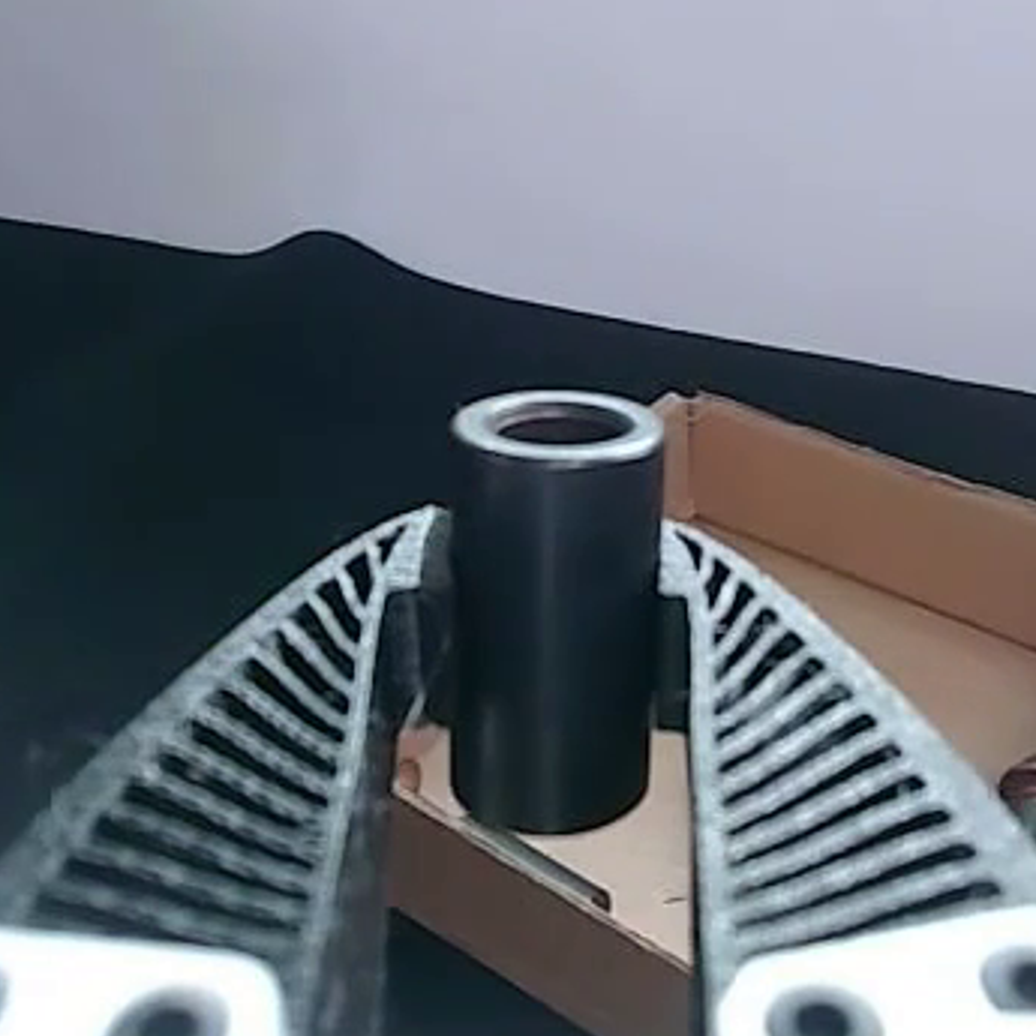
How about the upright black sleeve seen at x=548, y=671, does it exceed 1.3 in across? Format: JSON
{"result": false}

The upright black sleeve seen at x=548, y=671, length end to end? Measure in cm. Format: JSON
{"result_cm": 4.1}

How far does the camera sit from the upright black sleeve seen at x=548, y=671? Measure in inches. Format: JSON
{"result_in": 4.7}

